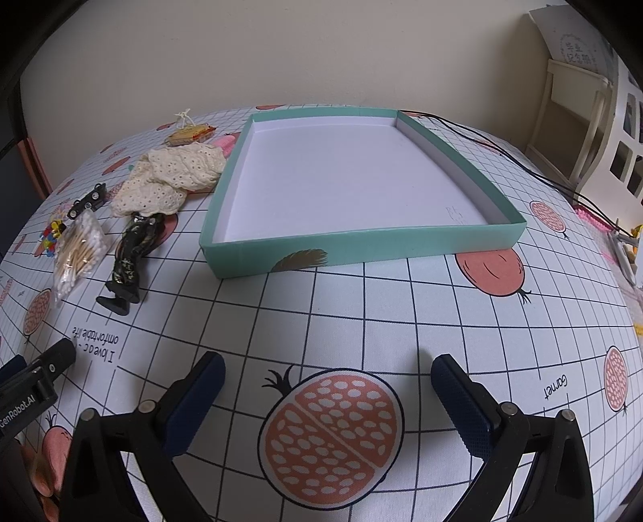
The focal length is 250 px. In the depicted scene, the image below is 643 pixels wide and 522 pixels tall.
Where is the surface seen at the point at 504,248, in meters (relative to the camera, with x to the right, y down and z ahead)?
(0.148, -0.029, 0.164)

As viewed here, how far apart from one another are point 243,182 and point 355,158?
0.122m

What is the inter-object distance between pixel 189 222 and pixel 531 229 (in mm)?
334

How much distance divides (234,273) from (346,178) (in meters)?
0.139

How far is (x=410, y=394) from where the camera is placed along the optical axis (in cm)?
10.6

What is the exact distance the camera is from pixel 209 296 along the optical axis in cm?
14.0

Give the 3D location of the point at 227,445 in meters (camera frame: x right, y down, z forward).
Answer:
(-0.045, 0.075, 0.090)

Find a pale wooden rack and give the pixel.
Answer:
[570, 121]

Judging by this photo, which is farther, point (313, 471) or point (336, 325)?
point (336, 325)

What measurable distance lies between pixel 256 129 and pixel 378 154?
0.191 metres

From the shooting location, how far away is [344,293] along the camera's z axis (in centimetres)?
14.2

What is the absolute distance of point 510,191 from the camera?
0.768 feet

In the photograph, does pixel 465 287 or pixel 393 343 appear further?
pixel 465 287

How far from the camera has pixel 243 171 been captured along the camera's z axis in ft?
0.750

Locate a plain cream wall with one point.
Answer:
[281, 53]

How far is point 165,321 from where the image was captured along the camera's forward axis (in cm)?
12.8

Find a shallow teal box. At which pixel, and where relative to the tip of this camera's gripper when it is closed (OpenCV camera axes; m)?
(422, 241), offset (0.060, -0.063, 0.017)

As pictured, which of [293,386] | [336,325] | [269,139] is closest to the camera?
[293,386]

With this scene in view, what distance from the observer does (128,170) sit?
287mm

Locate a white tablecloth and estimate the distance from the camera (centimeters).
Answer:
(362, 305), 13.7 centimeters

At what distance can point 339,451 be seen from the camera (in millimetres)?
90
